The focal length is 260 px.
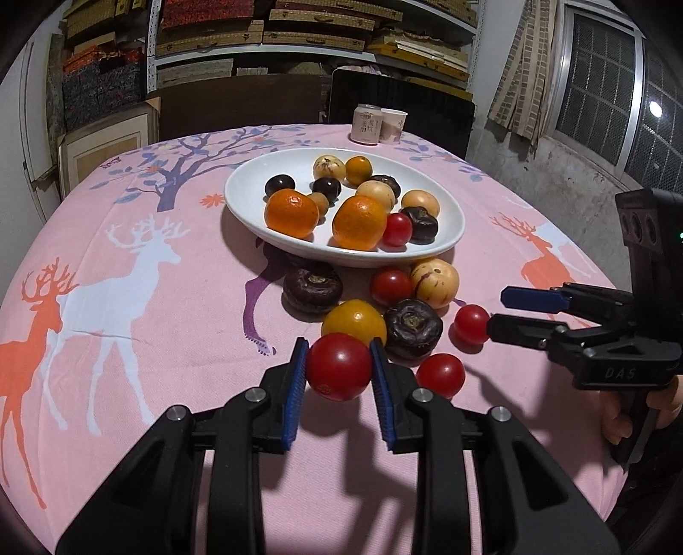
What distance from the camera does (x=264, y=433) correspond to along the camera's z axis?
66 millimetres

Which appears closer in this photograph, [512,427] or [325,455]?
[512,427]

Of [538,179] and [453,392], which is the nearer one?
[453,392]

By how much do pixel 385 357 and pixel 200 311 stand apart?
0.134 meters

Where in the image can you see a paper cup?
[393,124]

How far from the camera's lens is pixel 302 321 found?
17.8cm

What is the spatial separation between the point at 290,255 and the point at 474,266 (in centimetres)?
18.7

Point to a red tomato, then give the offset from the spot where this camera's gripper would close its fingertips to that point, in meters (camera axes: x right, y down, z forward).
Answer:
(339, 374), offset (0.001, 0.003, -0.028)

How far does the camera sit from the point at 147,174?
322 mm

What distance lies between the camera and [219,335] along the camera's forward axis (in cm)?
15.7

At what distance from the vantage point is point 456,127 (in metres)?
1.368

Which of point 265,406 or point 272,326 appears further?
point 272,326

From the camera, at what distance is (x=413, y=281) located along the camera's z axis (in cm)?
18.7

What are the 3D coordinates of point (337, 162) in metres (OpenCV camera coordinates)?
(0.000, -0.138, 0.283)

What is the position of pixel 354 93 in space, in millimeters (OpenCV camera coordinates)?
(88, -951, 1082)

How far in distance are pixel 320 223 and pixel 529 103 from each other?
1553 mm

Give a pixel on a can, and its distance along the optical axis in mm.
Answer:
(365, 124), 494 mm

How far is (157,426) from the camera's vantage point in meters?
0.056

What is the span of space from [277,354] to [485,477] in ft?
0.435

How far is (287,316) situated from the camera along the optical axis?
179 millimetres

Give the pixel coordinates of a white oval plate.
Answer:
[239,200]
